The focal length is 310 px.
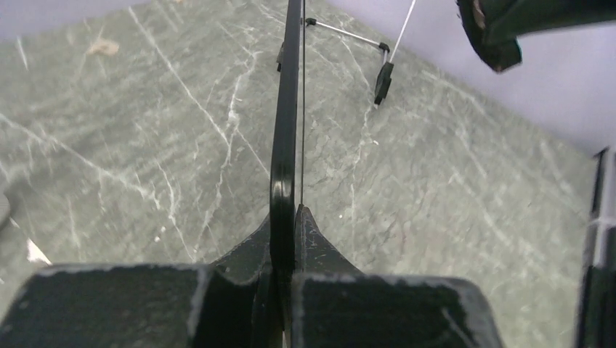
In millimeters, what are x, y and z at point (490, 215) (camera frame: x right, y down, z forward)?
(224, 49, 381)

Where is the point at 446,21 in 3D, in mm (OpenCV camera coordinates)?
(251, -279, 561)

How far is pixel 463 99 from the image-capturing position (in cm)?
52.1

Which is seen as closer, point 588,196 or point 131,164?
point 131,164

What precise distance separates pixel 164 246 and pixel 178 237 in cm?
1.4

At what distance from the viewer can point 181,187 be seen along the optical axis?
1.042 ft

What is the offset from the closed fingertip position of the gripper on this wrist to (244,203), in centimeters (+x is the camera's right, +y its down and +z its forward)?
(-5.8, 1.1, 17.2)

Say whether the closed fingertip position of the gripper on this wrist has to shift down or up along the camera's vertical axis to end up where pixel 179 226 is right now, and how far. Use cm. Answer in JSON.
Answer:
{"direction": "down", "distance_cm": 3.0}

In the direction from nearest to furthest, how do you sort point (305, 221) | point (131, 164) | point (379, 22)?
1. point (305, 221)
2. point (131, 164)
3. point (379, 22)

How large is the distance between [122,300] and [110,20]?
55.4cm

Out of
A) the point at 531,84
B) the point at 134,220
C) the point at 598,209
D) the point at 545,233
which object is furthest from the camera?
the point at 531,84

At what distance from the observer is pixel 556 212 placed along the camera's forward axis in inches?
16.10

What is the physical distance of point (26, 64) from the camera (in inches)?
14.62

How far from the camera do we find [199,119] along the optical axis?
14.84 inches

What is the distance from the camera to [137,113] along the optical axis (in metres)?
0.362

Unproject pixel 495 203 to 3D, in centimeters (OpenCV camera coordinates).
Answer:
(23.9, 3.5, 39.6)

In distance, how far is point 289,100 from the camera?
100mm

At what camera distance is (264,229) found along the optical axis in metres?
0.107

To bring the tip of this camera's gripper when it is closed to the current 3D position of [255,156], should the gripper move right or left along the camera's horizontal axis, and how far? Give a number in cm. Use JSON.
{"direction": "left", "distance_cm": 5.3}

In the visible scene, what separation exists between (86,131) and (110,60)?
126 millimetres

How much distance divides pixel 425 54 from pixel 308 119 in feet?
1.148

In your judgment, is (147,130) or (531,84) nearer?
(147,130)

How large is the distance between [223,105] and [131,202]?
165mm

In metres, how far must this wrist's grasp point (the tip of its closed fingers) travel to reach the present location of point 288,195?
0.071

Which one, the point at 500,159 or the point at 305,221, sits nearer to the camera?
the point at 305,221

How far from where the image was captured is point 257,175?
0.346 metres

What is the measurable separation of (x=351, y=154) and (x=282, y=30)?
11.05 inches
